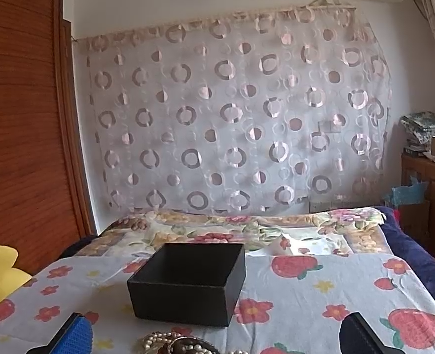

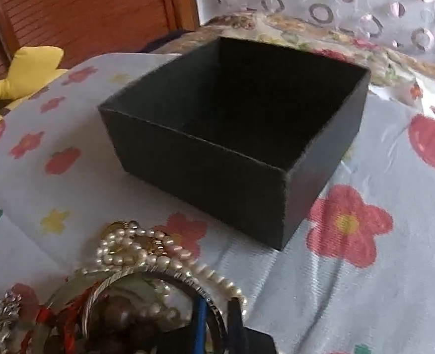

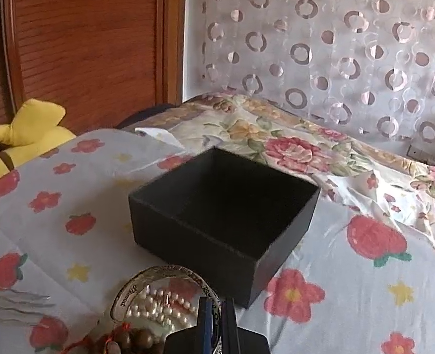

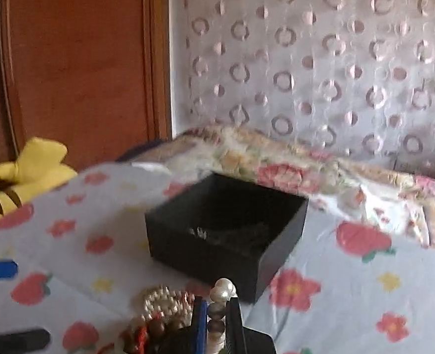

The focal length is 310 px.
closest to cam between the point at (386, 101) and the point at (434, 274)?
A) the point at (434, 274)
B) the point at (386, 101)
A)
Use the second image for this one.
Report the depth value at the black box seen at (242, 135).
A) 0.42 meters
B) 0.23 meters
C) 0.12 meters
B)
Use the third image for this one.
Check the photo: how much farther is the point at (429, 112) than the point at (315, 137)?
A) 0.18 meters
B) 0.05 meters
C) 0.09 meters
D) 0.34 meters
D)
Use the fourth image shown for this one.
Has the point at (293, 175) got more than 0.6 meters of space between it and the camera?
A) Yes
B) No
A)
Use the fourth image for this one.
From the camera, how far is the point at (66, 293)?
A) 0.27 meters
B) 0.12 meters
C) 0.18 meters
A)
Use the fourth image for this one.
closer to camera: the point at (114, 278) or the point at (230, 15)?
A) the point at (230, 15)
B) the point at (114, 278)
B)
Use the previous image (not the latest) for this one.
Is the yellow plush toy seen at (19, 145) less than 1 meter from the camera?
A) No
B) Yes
B)
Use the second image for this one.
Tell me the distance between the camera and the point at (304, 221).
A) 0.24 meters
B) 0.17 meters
B)
